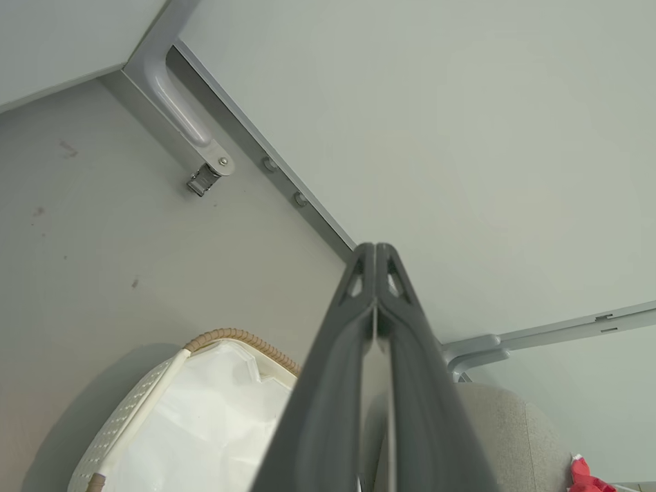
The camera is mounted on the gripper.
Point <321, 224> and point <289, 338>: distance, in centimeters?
29.5 centimeters
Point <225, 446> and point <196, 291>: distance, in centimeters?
22.2 centimeters
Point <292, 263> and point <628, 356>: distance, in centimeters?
83.6 centimeters
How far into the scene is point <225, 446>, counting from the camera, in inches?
17.3 inches
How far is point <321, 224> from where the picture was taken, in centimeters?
82.5 centimeters
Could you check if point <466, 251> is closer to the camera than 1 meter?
yes
